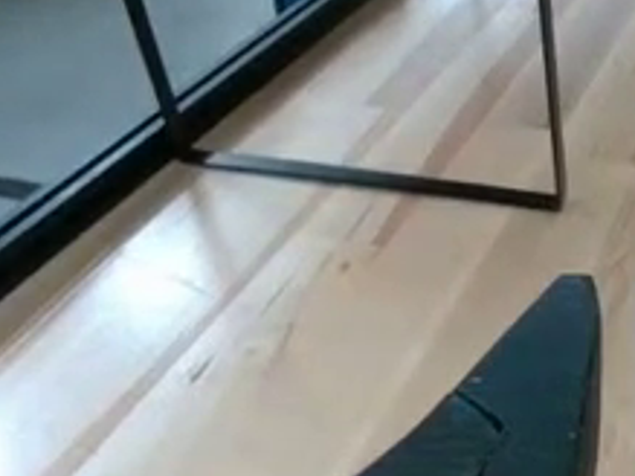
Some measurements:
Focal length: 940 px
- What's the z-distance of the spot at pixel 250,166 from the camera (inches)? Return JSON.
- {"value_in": 19.3}
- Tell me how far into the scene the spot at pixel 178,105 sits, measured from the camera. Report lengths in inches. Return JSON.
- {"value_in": 20.5}
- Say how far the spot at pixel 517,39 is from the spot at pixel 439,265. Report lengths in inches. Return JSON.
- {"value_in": 9.0}
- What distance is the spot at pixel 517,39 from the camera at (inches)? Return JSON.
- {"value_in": 22.3}
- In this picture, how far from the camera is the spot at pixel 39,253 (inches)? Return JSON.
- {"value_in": 17.7}
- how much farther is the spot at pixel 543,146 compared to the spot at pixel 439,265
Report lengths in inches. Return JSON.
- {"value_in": 2.4}
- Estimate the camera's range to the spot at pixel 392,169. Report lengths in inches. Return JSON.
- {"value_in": 18.3}
